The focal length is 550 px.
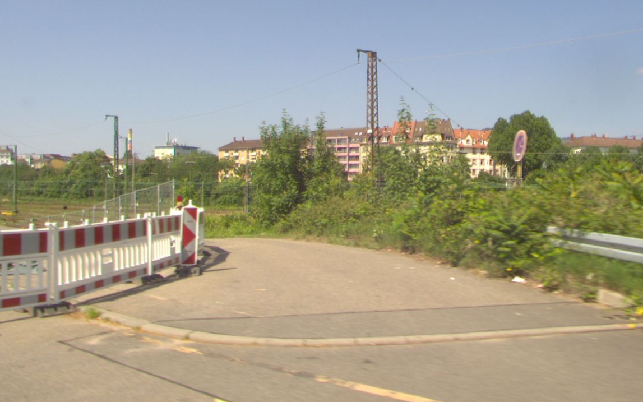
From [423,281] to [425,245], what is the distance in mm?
3273

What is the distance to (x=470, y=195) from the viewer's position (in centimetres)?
1165

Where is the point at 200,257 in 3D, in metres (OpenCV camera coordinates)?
(-2.70, 1.23, 12.81)

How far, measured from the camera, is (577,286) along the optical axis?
7.14 meters

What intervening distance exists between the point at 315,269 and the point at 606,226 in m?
5.11

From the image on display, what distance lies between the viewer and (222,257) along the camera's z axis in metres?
13.0

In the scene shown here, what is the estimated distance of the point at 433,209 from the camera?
39.9 feet

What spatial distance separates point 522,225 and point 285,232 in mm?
12234

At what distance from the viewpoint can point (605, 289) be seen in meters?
6.90

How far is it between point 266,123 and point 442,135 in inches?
415

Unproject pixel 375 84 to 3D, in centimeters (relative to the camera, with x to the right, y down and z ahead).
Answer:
(349, -712, 3453)

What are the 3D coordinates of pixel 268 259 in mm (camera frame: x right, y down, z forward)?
(-1121, 1228, 12145)

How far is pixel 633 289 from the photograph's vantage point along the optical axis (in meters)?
6.50

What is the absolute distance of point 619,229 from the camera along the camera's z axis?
26.1 feet

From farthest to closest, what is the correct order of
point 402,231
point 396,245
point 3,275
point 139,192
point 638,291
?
point 139,192
point 396,245
point 402,231
point 3,275
point 638,291

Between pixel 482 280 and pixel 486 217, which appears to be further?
pixel 486 217

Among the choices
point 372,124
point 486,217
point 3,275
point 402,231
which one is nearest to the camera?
point 486,217

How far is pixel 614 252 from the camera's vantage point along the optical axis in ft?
23.7

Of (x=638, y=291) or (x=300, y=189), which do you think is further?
(x=300, y=189)

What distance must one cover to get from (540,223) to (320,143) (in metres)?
16.3

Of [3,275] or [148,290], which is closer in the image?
[148,290]

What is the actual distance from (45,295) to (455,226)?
22.4ft

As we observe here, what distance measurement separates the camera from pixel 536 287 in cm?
801
